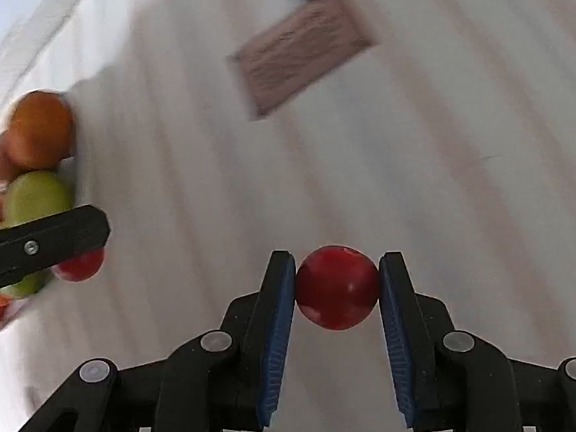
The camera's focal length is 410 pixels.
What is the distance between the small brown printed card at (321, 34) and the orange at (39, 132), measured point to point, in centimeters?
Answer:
Approximately 18.9cm
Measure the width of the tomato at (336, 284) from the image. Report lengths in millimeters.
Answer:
Approximately 25mm
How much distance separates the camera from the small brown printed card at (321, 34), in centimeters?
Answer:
Approximately 20.5cm
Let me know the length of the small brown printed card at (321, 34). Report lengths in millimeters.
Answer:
Approximately 69mm
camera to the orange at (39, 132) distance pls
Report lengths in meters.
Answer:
Approximately 0.211m
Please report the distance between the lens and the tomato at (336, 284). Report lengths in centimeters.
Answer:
Approximately 11.4cm
